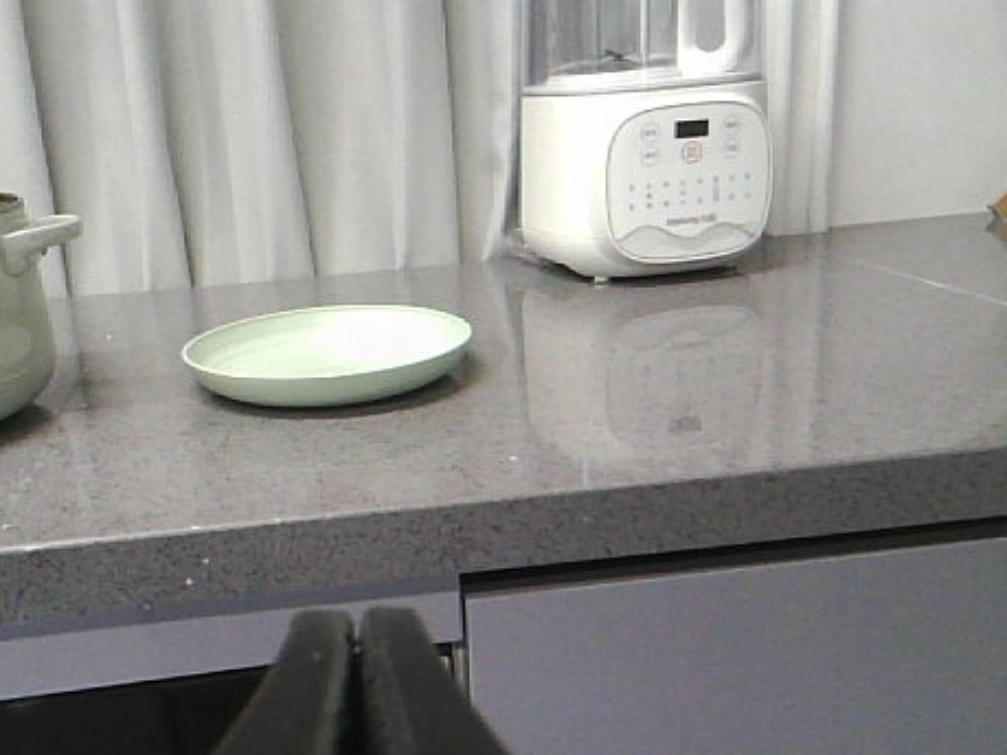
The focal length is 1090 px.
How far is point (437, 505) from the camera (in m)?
0.537
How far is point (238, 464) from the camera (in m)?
0.611
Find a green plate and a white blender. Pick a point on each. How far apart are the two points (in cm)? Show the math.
Green plate: at (325, 354), depth ≈ 79.8 cm
White blender: at (648, 143), depth ≈ 92.8 cm
Difference in the image plane ≈ 32.8 cm
Depth difference = 92.8 - 79.8 = 13.0 cm
Straight-line distance = √(difference in the image plane² + depth difference²) = √(32.8² + 13.0²) = 35.3 cm
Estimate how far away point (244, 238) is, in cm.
114.0
